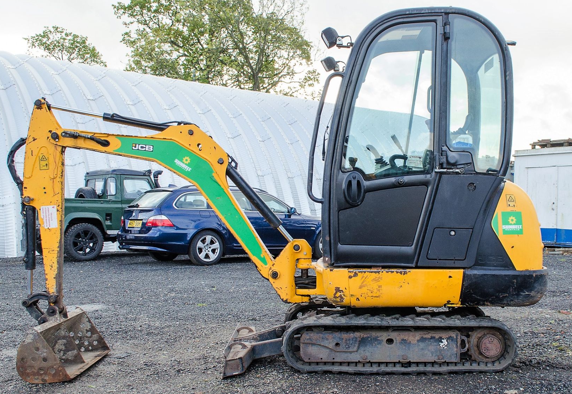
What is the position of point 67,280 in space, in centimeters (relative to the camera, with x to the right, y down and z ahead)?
(-379, 145, 911)

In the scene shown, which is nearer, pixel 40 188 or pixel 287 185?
pixel 40 188

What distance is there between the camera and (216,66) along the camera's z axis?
37.4 m

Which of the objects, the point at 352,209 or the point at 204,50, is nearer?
the point at 352,209

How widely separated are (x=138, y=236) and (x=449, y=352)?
8.06 meters

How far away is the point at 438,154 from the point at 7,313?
5.49 meters

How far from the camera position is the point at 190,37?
3848 cm

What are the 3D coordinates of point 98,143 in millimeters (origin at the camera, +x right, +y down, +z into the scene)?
(-1542, -437, 4340)

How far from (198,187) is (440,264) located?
6.77 feet

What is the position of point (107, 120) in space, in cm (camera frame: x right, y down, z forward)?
(-154, -66, 455)

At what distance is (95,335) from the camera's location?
471 cm

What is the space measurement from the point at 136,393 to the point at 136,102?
15.2 metres

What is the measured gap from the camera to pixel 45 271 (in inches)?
171

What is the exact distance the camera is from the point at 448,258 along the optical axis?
3977mm

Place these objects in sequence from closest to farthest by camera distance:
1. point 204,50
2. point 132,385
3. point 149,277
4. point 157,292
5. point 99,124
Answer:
point 132,385 → point 157,292 → point 149,277 → point 99,124 → point 204,50

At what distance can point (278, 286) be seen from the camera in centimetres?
440

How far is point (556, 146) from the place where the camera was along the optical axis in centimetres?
1447

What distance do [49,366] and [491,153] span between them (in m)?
3.68

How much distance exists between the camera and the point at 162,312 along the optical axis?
21.1 feet

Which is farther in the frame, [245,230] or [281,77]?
[281,77]

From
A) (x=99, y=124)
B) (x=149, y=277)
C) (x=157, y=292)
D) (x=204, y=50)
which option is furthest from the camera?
(x=204, y=50)

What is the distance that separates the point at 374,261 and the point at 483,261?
2.73 ft

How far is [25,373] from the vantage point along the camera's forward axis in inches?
155
